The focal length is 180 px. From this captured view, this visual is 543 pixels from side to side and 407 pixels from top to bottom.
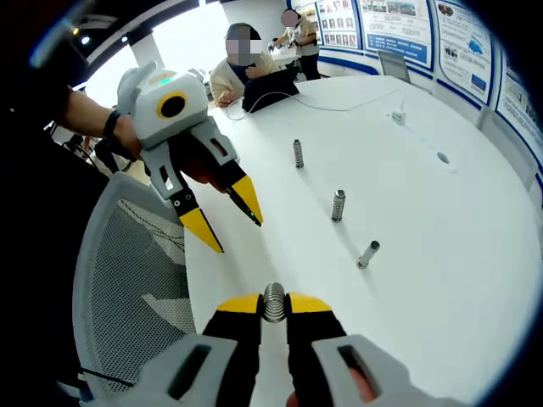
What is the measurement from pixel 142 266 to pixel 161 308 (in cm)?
7.5

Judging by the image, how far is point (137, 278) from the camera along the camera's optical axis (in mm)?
209

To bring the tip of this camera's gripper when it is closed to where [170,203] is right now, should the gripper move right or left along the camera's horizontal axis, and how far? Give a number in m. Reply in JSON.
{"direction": "left", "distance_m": 0.101}

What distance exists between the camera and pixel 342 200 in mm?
208

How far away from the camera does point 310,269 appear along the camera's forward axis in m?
0.216

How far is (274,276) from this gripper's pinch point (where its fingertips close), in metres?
0.098

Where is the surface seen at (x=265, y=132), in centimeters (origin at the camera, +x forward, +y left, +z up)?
(43.0, 2.5, 20.0)

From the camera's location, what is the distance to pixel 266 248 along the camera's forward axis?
0.246 meters

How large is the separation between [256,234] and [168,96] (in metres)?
0.212

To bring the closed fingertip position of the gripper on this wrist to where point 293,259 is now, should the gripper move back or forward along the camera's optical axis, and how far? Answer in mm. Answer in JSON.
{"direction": "forward", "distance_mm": 103}

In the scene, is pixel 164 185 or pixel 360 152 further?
pixel 360 152

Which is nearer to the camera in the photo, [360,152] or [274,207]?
[274,207]

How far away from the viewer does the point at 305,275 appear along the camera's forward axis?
212 mm

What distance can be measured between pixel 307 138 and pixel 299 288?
317 mm

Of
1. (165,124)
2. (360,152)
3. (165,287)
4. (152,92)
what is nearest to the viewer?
(152,92)

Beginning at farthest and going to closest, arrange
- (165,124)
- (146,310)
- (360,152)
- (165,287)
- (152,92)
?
(360,152) → (165,287) → (146,310) → (165,124) → (152,92)

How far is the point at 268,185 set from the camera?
0.316 m

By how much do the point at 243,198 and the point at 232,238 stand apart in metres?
0.122

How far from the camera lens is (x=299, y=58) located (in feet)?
5.362

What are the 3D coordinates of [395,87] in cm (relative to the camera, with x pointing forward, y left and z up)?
(55.5, -58.0, 58.8)

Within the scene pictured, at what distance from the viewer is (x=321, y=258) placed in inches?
8.71

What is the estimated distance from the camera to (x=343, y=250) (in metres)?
0.221

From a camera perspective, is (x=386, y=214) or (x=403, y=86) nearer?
(x=386, y=214)

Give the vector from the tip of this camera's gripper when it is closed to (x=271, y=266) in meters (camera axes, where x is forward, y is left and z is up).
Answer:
(0.104, 0.009, -0.013)

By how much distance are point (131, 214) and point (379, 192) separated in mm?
428

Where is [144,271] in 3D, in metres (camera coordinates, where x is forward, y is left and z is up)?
(0.226, 0.216, -0.102)

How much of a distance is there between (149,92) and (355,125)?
44.0 centimetres
